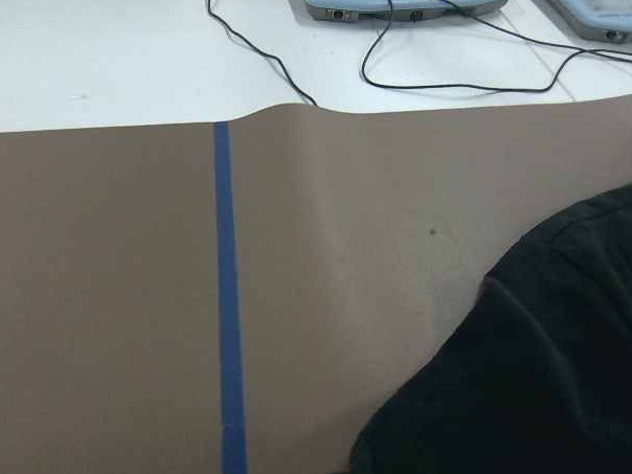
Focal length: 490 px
Between the spot at x=311, y=86 and the spot at x=631, y=313, the one that lies farther from the camera is the spot at x=311, y=86.
The spot at x=165, y=247 sits 0.272 m from the camera.
The estimated distance from the spot at x=403, y=91 to the spot at x=287, y=38 is 0.178 m.
The spot at x=302, y=208 has a depth from the camera of 0.295 m.
From where the picture was taken, the spot at x=287, y=38 is about 0.638 m away.
Between the spot at x=553, y=298 and the spot at x=403, y=91, the lens is nearest to the spot at x=553, y=298.
The actual distance between the spot at x=311, y=86 and the spot at x=165, y=247 is close to 0.359 m.
